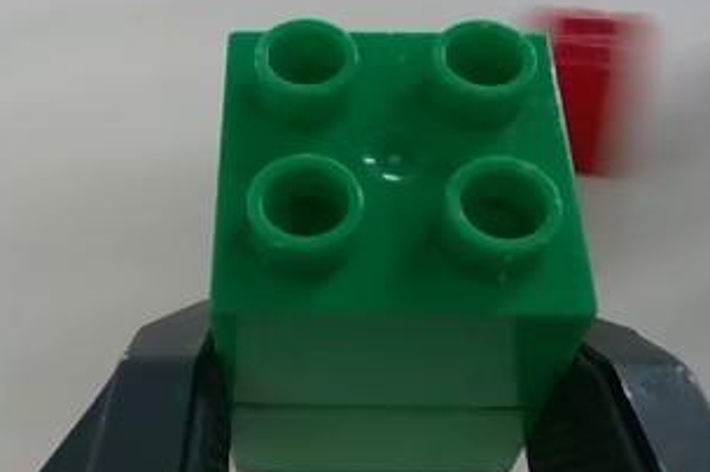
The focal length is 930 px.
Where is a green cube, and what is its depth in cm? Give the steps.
Pixel: (402, 237)
Opposite edges: (214, 245), (587, 250)
Size in pixels = sqrt((587 - 214)^2 + (250 - 245)^2) = 373 px
True size ≈ 3.3 cm
Depth = focal length * true size / size in pixels = 930 * 3.3 / 373 = 8.2 cm
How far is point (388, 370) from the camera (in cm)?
8.6
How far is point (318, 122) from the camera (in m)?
0.09
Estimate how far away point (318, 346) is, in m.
0.08
